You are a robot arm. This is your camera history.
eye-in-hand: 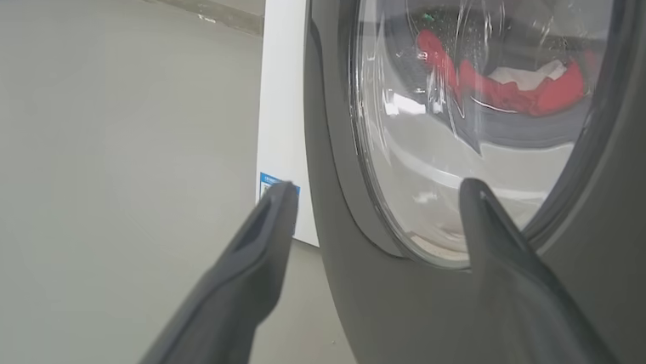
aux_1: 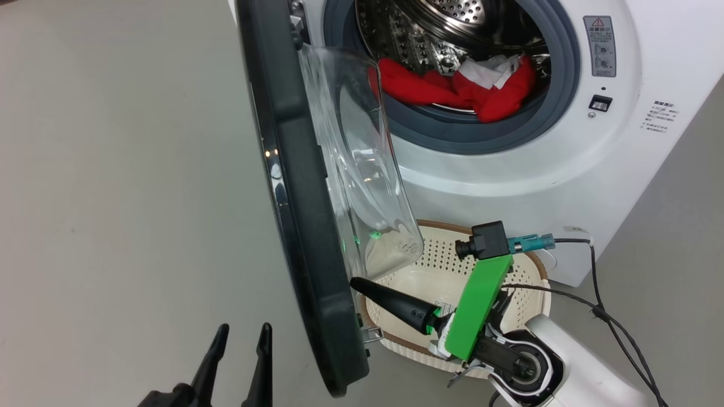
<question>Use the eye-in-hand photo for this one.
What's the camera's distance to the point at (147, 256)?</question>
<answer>approximately 68.0 cm</answer>
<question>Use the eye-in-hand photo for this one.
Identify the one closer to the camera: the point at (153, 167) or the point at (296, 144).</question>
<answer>the point at (296, 144)</answer>
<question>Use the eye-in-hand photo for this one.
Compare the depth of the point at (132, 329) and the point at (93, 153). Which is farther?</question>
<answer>the point at (93, 153)</answer>
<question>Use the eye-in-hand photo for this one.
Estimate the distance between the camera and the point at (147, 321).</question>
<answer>approximately 59.9 cm</answer>
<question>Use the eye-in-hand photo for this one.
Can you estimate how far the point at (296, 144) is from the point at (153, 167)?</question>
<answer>approximately 37.6 cm</answer>
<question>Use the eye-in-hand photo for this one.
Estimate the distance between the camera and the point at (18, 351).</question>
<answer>approximately 55.9 cm</answer>
